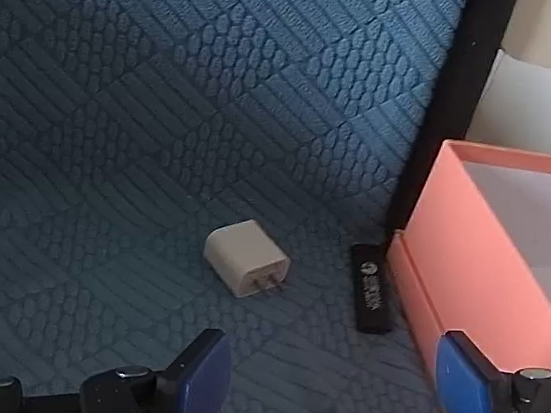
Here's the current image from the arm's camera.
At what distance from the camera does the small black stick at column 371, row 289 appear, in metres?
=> 0.461
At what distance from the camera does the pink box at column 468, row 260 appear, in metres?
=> 0.398
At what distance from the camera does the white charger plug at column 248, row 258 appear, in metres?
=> 0.426
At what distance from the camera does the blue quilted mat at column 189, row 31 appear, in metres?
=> 0.400
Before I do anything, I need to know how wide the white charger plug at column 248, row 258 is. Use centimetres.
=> 4.7
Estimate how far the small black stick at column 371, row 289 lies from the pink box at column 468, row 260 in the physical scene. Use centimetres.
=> 9.1
